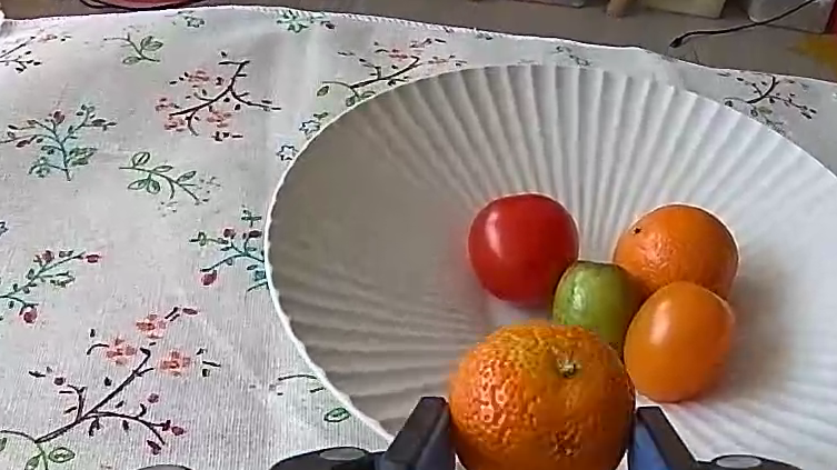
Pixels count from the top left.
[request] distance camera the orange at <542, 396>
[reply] 142 millimeters
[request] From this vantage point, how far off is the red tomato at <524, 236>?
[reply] 266 millimeters
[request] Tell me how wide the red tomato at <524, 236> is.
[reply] 35 millimeters
